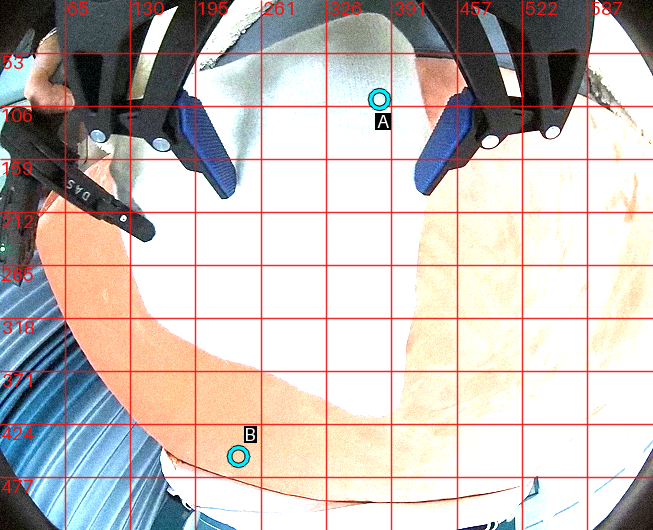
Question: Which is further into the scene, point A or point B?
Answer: Point B.

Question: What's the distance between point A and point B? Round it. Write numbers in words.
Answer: Eighty-one centimetres.

